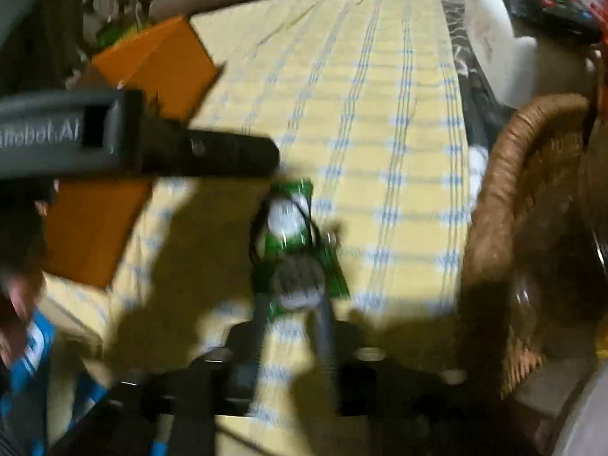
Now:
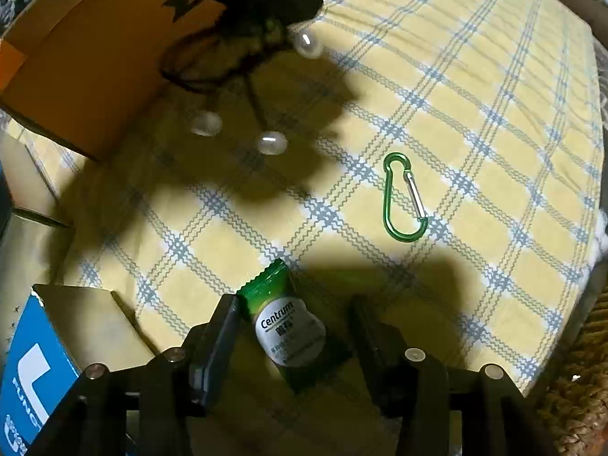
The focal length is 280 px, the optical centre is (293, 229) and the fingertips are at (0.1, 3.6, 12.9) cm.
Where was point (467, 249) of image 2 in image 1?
[346, 249]
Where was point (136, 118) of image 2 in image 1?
[120, 252]
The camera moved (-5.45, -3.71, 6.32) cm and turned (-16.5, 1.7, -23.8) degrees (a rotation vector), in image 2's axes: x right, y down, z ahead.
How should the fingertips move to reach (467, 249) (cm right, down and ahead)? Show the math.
Match in image 1: (346, 249)
Lens distortion: too large to triangulate
Depth by eye ~ 11.7 cm
Right of the camera ~ 8.4 cm
Down from the camera ~ 1.0 cm
From the fingertips = (right, down, depth) - fingertips = (8.4, 1.0, 11.7) - (0.1, 3.6, 12.9) = (8.3, -2.6, -1.2) cm
Between the fingers? no
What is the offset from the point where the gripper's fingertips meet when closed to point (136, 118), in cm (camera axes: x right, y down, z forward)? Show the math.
Match in image 1: (120, 252)
Lens distortion: too large to triangulate
Depth by eye ~ 15.6 cm
Right of the camera ~ -10.5 cm
Down from the camera ~ -7.5 cm
From the fingertips = (right, down, depth) - fingertips = (-10.5, -7.5, 15.6) - (0.1, 3.6, 12.9) = (-10.6, -11.1, 2.7) cm
Between the fingers? no
